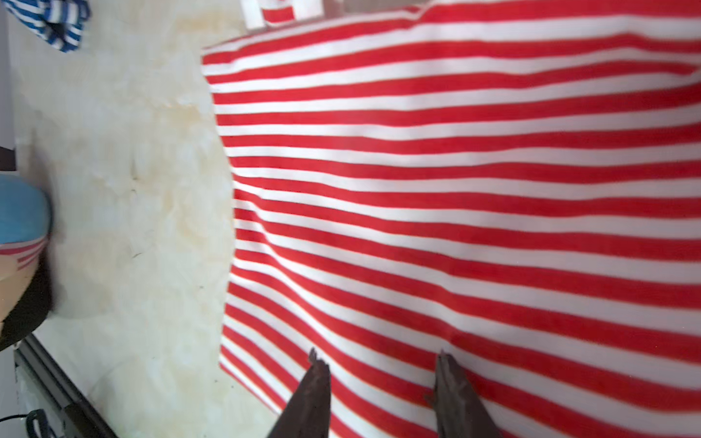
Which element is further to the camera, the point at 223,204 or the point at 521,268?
the point at 223,204

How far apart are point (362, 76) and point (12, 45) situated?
1.643ft

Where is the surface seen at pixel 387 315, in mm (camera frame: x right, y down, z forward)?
(13, 30, 113)

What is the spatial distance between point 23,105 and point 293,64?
44.5 centimetres

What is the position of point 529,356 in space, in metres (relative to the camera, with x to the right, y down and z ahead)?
(0.048, 0.034, 0.086)

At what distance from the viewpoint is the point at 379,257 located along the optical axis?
0.376 feet

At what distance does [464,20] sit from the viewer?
0.08 m

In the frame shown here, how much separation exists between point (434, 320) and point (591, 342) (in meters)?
0.04

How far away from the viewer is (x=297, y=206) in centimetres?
13.5

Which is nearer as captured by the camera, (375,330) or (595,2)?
(595,2)

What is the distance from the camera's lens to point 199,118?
0.685ft

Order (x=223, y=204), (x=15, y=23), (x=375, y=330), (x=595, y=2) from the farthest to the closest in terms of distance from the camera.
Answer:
(x=15, y=23)
(x=223, y=204)
(x=375, y=330)
(x=595, y=2)

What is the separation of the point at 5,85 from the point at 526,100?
624 millimetres

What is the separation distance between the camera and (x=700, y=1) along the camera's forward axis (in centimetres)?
5.6

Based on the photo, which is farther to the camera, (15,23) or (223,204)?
(15,23)

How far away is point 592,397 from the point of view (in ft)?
0.26

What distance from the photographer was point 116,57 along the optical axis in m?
0.26

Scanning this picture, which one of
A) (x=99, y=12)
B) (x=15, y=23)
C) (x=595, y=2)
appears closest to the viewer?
(x=595, y=2)

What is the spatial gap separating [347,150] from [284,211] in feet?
0.13

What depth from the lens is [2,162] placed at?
474 millimetres

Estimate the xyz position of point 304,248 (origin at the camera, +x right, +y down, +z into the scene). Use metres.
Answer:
(-0.018, 0.010, 0.133)

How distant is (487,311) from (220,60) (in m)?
0.14

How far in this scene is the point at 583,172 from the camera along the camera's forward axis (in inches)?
3.11
